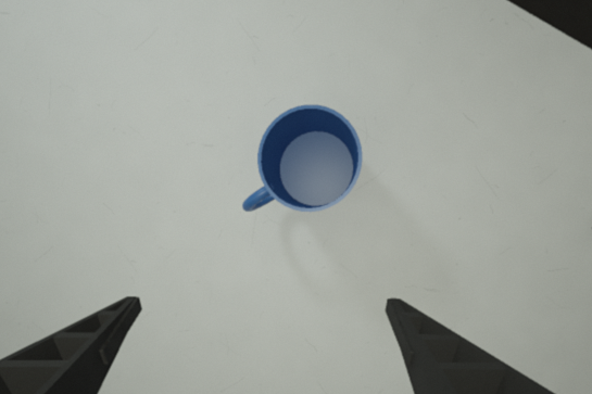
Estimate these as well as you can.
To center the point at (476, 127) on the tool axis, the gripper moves 20.1 cm to the right and 3.3 cm up.
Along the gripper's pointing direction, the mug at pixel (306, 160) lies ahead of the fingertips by 24.8 cm.
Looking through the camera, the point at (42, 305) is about 42.6 cm away.
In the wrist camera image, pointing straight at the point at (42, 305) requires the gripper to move down.
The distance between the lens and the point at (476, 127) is 32.4 cm.
